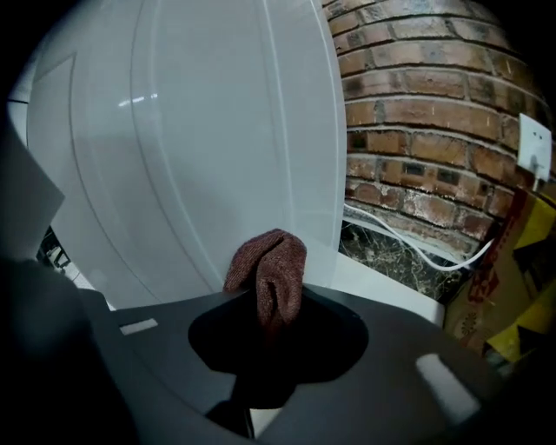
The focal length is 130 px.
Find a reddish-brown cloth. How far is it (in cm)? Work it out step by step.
Location: (269, 262)
Edge pixels: (257, 310), (283, 231)
Size in the image = √((283 - 257)² + (310 - 231)²) = 83 px
Actual size ≈ 4.8 cm
Distance = focal length · actual size / size in the image = 130 · 4.8 / 83 = 7.5 cm
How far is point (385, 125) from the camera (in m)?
0.19
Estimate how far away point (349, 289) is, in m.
0.28
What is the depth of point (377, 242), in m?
0.28
